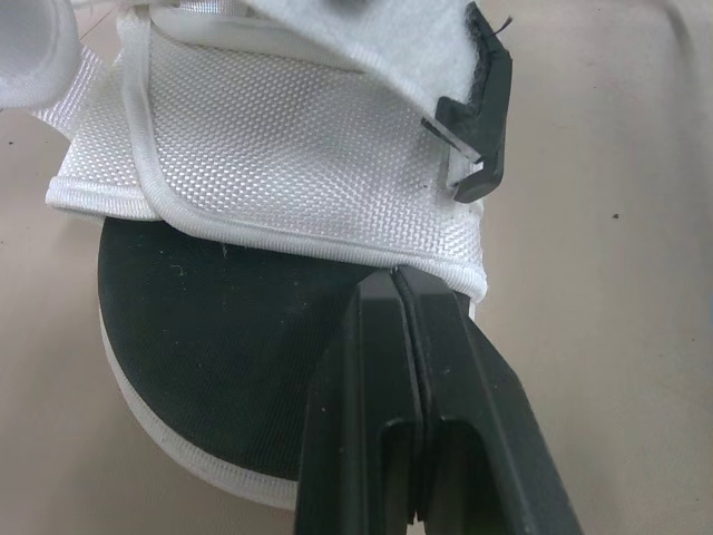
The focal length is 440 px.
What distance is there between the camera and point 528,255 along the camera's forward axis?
0.403ft

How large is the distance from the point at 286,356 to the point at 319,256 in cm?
2.3

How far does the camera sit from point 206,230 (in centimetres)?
10.0

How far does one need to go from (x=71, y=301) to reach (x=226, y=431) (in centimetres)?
6.6

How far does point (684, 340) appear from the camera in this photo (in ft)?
0.352

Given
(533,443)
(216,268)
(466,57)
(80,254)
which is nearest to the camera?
(533,443)

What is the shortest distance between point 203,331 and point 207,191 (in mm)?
32

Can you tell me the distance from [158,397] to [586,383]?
95 mm

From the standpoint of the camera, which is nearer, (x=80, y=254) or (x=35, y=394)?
(x=35, y=394)

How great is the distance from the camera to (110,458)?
0.303ft

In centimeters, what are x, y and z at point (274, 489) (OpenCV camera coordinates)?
(-1.6, 4.2, 8.3)

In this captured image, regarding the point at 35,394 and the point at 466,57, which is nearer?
the point at 466,57

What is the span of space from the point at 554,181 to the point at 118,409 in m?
0.139

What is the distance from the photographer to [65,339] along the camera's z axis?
112 mm

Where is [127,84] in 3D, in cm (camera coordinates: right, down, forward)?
(-5.7, -4.5, 10.7)

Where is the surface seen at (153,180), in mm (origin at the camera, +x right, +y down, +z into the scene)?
(-46, -19, 97)

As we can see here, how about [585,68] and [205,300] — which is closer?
[205,300]

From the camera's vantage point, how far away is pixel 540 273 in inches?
4.69

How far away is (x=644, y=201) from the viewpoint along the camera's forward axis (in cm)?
13.5

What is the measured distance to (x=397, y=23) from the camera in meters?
0.071

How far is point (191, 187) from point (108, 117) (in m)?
0.027

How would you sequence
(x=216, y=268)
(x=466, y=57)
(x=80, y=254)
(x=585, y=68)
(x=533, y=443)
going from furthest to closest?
(x=585, y=68), (x=80, y=254), (x=216, y=268), (x=466, y=57), (x=533, y=443)

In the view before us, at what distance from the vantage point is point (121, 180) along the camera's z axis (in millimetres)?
99
